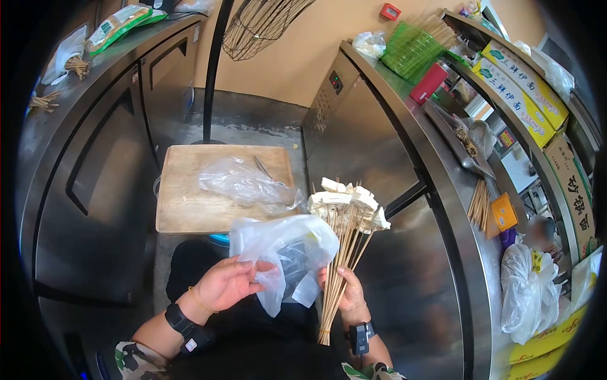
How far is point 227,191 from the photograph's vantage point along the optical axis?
49.7cm

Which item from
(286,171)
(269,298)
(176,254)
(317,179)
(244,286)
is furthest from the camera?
(317,179)

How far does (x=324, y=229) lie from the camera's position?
30.1cm

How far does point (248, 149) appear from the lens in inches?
27.92

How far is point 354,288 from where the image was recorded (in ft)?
1.169

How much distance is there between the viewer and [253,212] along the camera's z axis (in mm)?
603

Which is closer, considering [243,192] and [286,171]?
[243,192]

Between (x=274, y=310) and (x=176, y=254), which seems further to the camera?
(x=176, y=254)

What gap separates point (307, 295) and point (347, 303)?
87 mm

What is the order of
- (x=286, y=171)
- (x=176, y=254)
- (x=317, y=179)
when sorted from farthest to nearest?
(x=317, y=179), (x=286, y=171), (x=176, y=254)

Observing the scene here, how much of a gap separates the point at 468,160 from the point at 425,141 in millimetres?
137

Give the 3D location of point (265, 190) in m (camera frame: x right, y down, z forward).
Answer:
(-0.127, -0.012, 0.529)

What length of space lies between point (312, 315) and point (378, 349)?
0.684 feet

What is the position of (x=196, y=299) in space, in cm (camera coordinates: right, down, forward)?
(-17.4, 15.8, 22.5)

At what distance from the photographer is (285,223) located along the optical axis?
0.315 meters

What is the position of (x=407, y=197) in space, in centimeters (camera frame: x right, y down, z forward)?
(25.2, 0.7, 46.9)

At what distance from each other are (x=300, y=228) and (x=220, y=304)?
0.189 metres

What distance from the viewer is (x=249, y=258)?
10.70 inches

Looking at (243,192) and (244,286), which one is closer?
(244,286)

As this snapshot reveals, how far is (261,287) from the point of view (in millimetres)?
304

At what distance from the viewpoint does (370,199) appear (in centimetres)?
41.1

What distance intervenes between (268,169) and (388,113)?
0.461 m

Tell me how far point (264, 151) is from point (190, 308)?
0.609 m
